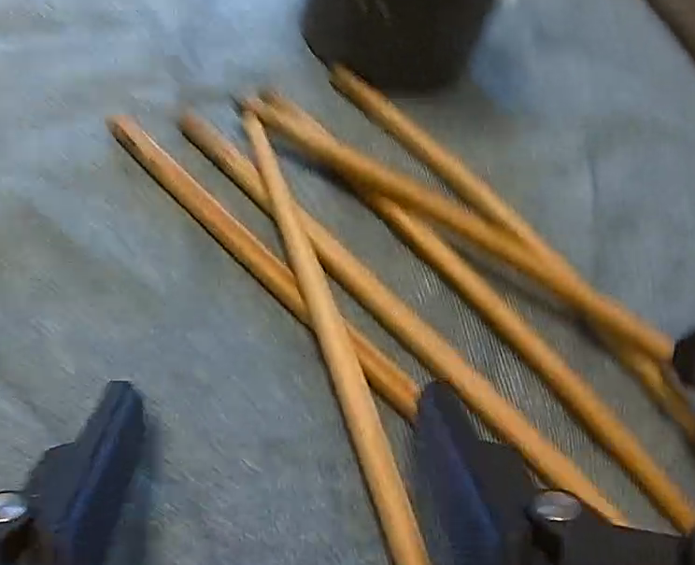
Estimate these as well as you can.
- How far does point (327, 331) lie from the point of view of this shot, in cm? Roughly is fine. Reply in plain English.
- Relative to the camera, point (327, 331) sits at a depth of 15 cm.
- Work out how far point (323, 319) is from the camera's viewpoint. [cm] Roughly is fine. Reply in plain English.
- Point (323, 319) lies at roughly 15 cm from the camera.
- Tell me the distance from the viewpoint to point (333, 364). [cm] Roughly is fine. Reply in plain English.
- In this image, the depth of point (333, 364) is roughly 14 cm.
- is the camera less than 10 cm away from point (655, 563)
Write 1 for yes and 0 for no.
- 1
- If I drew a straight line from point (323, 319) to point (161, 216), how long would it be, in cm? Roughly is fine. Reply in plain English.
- The real-world distance between point (323, 319) and point (161, 216) is approximately 6 cm.
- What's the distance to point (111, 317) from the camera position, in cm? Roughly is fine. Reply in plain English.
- Point (111, 317) is at a depth of 14 cm.
